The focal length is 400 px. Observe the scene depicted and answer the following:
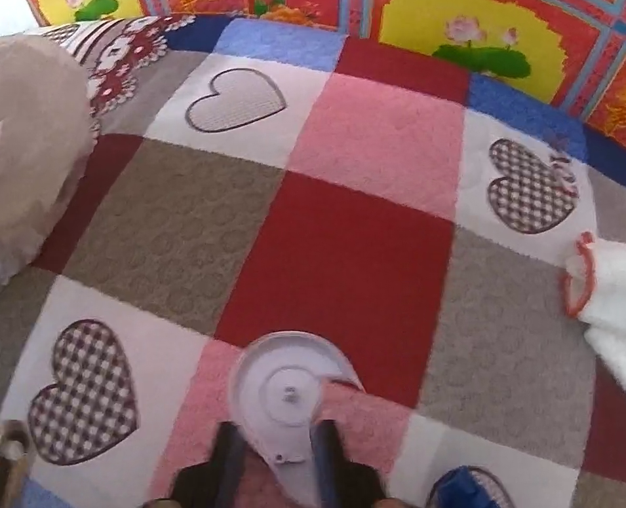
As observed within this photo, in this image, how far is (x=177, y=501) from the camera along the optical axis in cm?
7.3

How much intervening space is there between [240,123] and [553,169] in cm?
15.8

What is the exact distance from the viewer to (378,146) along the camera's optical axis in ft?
0.59

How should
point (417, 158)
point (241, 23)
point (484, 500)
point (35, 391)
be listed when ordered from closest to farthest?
point (484, 500), point (35, 391), point (417, 158), point (241, 23)

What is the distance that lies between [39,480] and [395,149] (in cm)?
20.3

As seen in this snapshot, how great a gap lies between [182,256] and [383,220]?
0.264 ft

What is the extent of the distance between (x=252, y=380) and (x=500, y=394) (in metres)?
0.09

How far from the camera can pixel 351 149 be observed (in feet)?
0.59

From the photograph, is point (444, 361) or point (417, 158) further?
point (417, 158)

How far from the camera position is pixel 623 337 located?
12.5 cm

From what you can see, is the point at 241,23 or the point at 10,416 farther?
the point at 241,23

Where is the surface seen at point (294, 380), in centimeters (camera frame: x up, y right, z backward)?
(-4.2, -0.6, -13.0)

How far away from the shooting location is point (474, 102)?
0.20 metres

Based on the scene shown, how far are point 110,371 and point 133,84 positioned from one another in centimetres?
16.9

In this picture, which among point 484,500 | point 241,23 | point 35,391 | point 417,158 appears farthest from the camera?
point 241,23

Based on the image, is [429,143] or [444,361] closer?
[444,361]

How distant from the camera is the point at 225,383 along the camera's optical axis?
0.422 ft

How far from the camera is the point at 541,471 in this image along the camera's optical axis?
4.44 inches

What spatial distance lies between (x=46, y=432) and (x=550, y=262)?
0.708 feet

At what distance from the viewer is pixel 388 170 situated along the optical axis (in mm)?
174

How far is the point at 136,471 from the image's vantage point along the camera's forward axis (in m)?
0.11

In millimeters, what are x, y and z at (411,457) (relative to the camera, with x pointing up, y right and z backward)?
(-65, 34, -117)

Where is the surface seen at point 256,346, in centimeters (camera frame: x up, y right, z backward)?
(-3.2, -1.9, -13.5)
